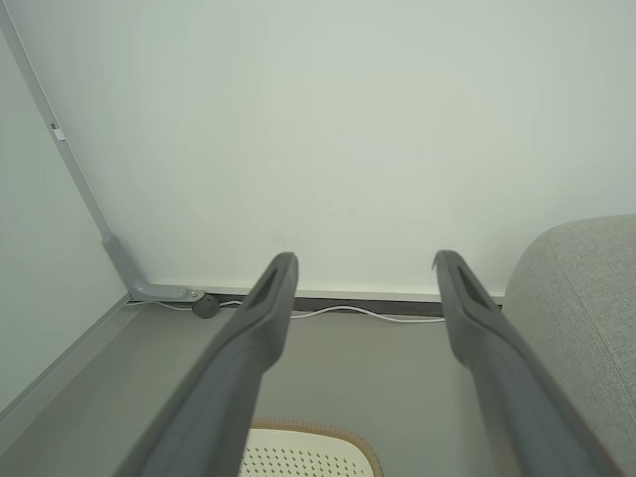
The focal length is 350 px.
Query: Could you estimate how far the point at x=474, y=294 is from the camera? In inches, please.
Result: I'd say 3.6 in.
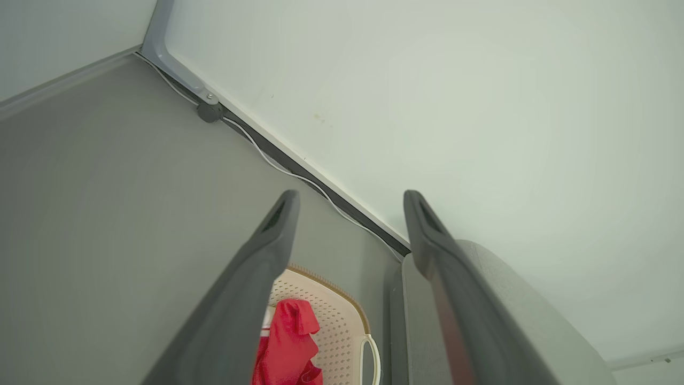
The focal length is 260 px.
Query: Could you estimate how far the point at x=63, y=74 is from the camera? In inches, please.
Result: I'd say 14.7 in.
